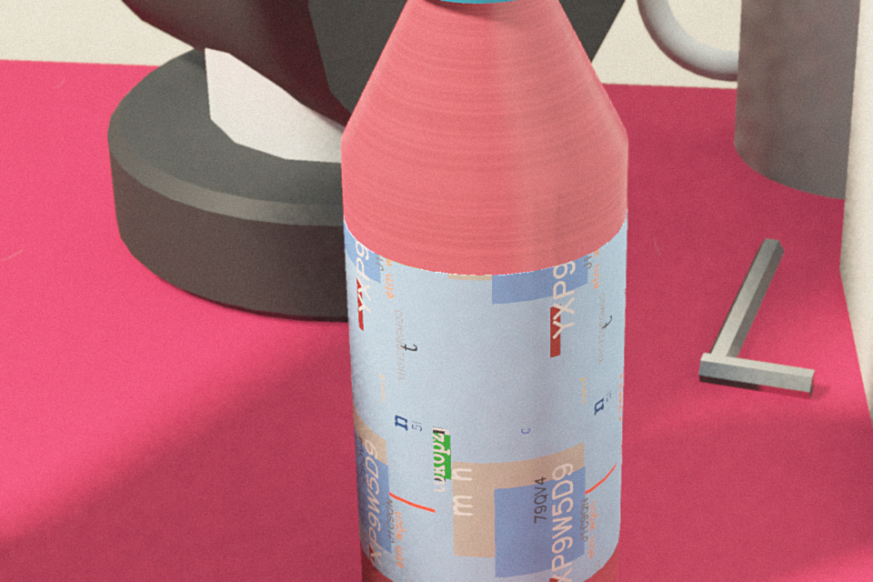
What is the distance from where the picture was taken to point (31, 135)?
2.192 feet

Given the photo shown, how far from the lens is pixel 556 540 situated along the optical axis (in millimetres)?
416

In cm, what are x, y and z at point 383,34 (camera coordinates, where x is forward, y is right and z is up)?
(51.7, -1.3, 6.4)

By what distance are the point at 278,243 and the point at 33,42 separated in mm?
518

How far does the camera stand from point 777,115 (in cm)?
61.5

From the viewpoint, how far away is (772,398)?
1.693ft

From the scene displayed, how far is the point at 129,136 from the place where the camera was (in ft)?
1.902

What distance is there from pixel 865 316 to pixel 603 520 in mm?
127

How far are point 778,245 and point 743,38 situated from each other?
8.1 centimetres

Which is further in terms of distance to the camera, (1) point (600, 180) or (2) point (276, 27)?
(2) point (276, 27)

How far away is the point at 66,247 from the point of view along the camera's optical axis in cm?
59.8

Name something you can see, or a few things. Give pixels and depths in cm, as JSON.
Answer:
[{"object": "hex key", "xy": [736, 334], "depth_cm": 53.2}]

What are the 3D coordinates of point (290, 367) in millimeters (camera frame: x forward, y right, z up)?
(535, -38, -20)

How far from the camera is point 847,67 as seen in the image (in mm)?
594

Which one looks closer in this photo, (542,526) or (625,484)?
(542,526)

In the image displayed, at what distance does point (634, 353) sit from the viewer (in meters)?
0.537

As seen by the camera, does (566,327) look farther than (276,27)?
No

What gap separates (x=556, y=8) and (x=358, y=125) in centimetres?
4.3
